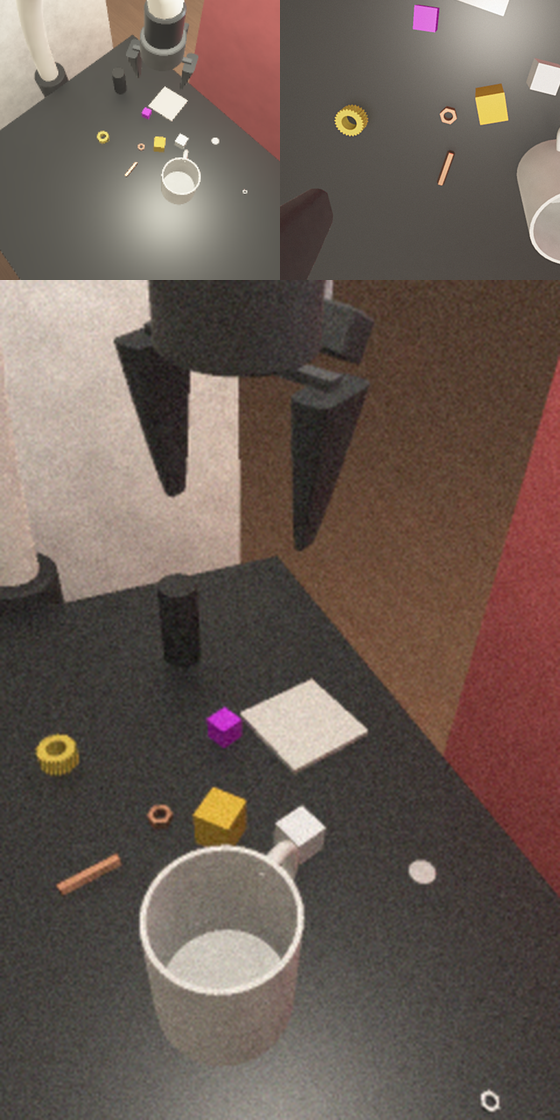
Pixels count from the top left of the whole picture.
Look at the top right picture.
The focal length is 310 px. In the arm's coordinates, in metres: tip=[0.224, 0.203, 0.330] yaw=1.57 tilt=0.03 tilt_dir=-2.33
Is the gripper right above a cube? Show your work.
Cube: at (426, 18)
Where the gripper would land: (474, 57)
Gap right in the picture ~ -0.044 m
Gap up in the picture ~ 0.039 m
Picture right, in the arm's axes = (cos(yaw), sin(yaw)) = (cos(1.57), sin(1.57)) = (0.001, 1.000)
Picture up, in the arm's axes = (-sin(yaw), cos(yaw)) = (-1.000, 0.001)
Move = gap right * picture right + gap up * picture up = -0.044 * (0.001, 1.000) + 0.039 * (-1.000, 0.001) = (-0.039, -0.044) m
Goal = tip + move = (0.224, 0.203) + (-0.039, -0.044) = (0.185, 0.159) m
Length of the move = sqrt((-0.039)**2 + (-0.044)**2) = 0.059 m
Lined up (within 0.02 m)? 0.059 >= 0.02, so no
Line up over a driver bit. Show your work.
Driver bit: at (445, 167)
Where the gripper would land: (474, 57)
Gap right in the picture ~ -0.034 m
Gap up in the picture ~ -0.123 m
Picture right, in the arm's axes = (cos(yaw), sin(yaw)) = (cos(1.57), sin(1.57)) = (0.001, 1.000)
Picture up, in the arm's axes = (-sin(yaw), cos(yaw)) = (-1.000, 0.001)
Move = gap right * picture right + gap up * picture up = -0.034 * (0.001, 1.000) + (-0.123) * (-1.000, 0.001) = (0.123, -0.034) m
Goal = tip + move = (0.224, 0.203) + (0.123, -0.034) = (0.347, 0.169) m
Length of the move = sqrt(0.123**2 + (-0.034)**2) = 0.128 m
Lined up before the move (within 0.02 m)? 0.128 >= 0.02, so no
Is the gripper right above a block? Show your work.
Block: at (491, 104)
Where the gripper would land: (474, 57)
Gap right in the picture ~ 0.016 m
Gap up in the picture ~ -0.038 m
Picture right, in the arm's axes = (cos(yaw), sin(yaw)) = (cos(1.57), sin(1.57)) = (0.001, 1.000)
Picture up, in the arm's axes = (-sin(yaw), cos(yaw)) = (-1.000, 0.001)
Move = gap right * picture right + gap up * picture up = 0.016 * (0.001, 1.000) + (-0.038) * (-1.000, 0.001) = (0.038, 0.016) m
Goal = tip + move = (0.224, 0.203) + (0.038, 0.016) = (0.262, 0.219) m
Length of the move = sqrt(0.038**2 + 0.016**2) = 0.041 m
Lined up (within 0.02 m)? 0.041 >= 0.02, so no
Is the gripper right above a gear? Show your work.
Gear: at (347, 125)
Where the gripper would land: (474, 57)
Gap right in the picture ~ -0.140 m
Gap up in the picture ~ -0.071 m
Picture right, in the arm's axes = (cos(yaw), sin(yaw)) = (cos(1.57), sin(1.57)) = (0.001, 1.000)
Picture up, in the arm's axes = (-sin(yaw), cos(yaw)) = (-1.000, 0.001)
Move = gap right * picture right + gap up * picture up = -0.140 * (0.001, 1.000) + (-0.071) * (-1.000, 0.001) = (0.071, -0.140) m
Goal = tip + move = (0.224, 0.203) + (0.071, -0.140) = (0.295, 0.063) m
Length of the move = sqrt(0.071**2 + (-0.140)**2) = 0.157 m
Lined up (within 0.02 m)? 0.157 >= 0.02, so no
